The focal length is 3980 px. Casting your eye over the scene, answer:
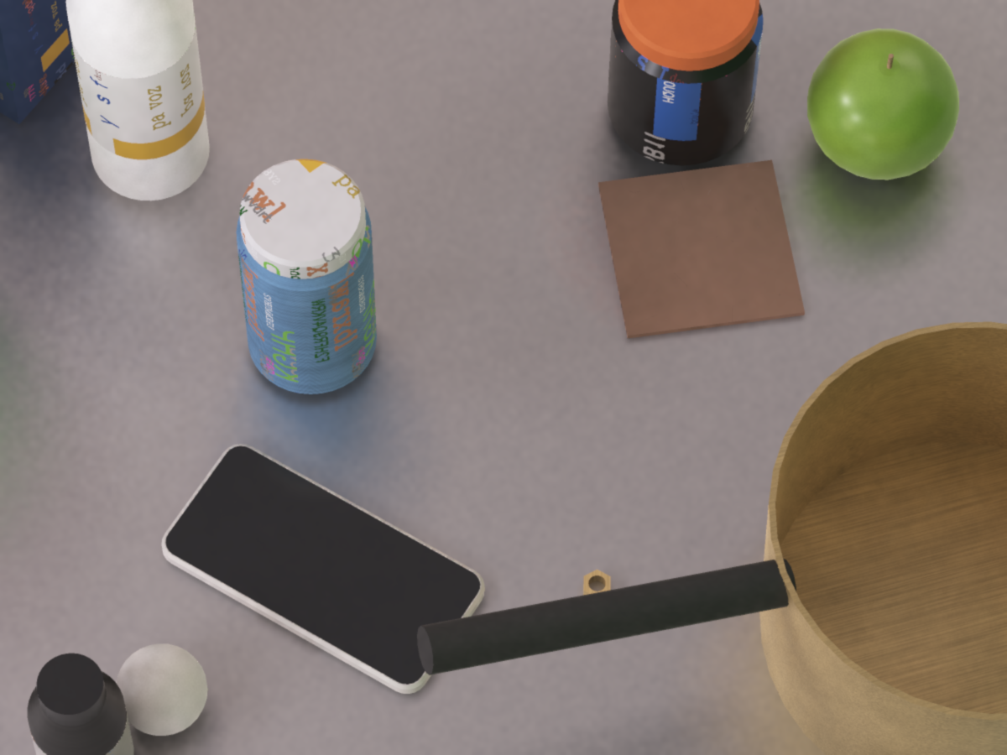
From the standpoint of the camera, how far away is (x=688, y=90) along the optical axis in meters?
1.943

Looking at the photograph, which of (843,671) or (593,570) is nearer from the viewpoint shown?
(843,671)

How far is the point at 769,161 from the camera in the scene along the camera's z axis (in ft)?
6.598

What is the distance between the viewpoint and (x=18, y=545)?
1.911 metres

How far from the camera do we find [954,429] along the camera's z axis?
1.925 meters

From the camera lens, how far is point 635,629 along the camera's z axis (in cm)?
176.1

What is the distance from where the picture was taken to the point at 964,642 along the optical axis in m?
1.886

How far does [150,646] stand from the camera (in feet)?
6.067

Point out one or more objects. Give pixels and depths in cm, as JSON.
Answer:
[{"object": "bottle", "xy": [78, 710], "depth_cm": 176.7}, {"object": "phone", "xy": [319, 565], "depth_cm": 189.8}]

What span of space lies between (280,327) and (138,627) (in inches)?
6.21

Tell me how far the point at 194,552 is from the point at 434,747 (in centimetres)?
15.1

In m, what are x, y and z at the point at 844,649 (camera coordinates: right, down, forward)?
(0.162, 0.129, 1.884)

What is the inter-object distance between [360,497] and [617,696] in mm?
161

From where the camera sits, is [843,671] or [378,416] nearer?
[843,671]

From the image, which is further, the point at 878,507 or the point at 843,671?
the point at 878,507

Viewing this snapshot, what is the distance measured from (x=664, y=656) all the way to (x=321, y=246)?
25.5 centimetres

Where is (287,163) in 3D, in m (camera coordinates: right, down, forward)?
(-0.101, -0.100, 1.862)

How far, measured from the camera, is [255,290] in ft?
6.144
